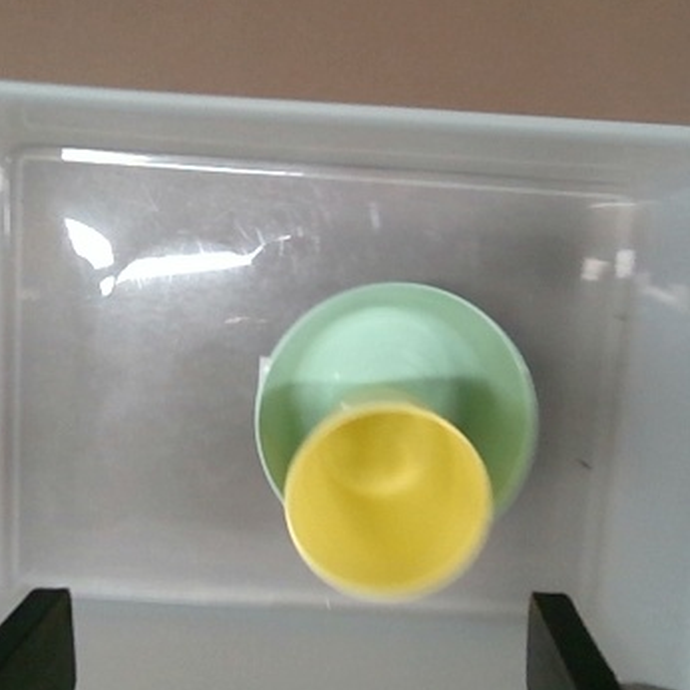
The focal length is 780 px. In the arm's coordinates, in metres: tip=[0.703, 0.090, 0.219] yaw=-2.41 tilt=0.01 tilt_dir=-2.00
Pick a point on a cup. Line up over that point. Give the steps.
Cup: at (433, 417)
Going straight down, the gripper lands at: (320, 470)
Error right in the image ≈ 0.042 m
Error up in the image ≈ 0.026 m
Image right, in the arm's axes = (cos(yaw), sin(yaw)) = (cos(-2.41), sin(-2.41)) = (-0.744, -0.668)
Image up, in the arm's axes = (-sin(yaw), cos(yaw)) = (0.668, -0.744)
Move = error right × image right + error up × image up = 0.042 × (-0.744, -0.668) + 0.026 × (0.668, -0.744) = (-0.014, -0.047) m
Target = tip + move = (0.703, 0.090) + (-0.014, -0.047) = (0.689, 0.043) m
Distance to move = √((-0.014)² + (-0.047)²) = 0.049 m
Lined up to begin with (within 0.02 m)? 0.049 ≥ 0.02, so no
